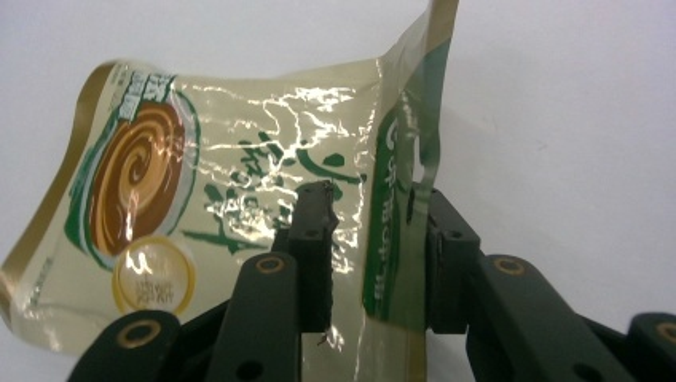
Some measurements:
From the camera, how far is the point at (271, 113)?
0.136 meters
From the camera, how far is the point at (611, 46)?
0.143 meters
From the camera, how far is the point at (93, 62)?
0.178 meters
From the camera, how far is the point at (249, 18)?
0.176 meters
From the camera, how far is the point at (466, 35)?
0.154 meters
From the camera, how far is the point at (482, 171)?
0.130 meters
